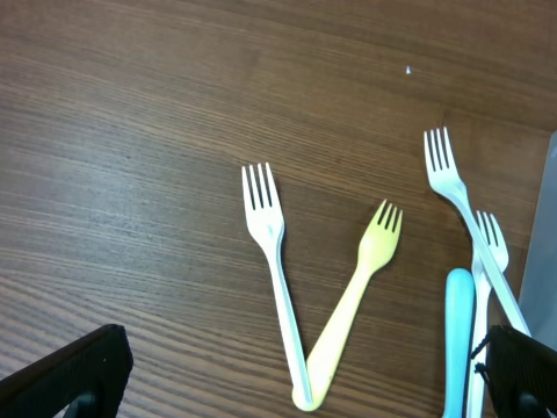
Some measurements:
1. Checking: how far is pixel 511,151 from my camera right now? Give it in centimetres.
30.4 centimetres
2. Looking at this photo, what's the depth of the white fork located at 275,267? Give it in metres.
0.263 metres
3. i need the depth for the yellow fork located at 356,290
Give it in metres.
0.267 metres
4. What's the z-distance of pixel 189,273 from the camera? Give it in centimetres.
27.0 centimetres
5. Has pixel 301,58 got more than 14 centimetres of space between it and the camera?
Yes
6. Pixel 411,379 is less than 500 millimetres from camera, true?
Yes
